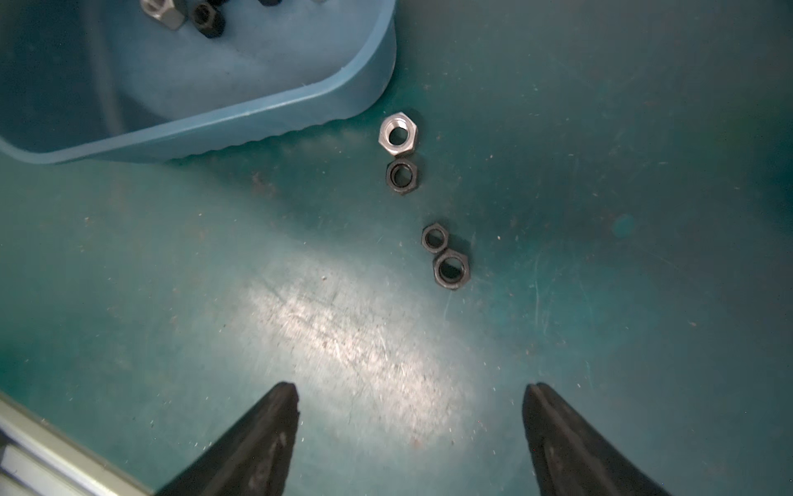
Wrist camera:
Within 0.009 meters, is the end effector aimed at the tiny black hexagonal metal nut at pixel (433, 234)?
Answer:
no
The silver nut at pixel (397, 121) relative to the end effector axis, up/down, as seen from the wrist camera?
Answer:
0.073 meters up
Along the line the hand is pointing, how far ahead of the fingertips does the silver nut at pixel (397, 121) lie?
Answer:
0.137 meters
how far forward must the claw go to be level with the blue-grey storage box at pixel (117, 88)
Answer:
0.172 meters
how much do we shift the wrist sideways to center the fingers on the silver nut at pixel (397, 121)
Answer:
0.005 meters left
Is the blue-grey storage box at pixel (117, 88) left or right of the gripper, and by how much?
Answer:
0.218 meters left
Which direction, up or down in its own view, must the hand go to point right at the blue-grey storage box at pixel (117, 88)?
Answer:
up
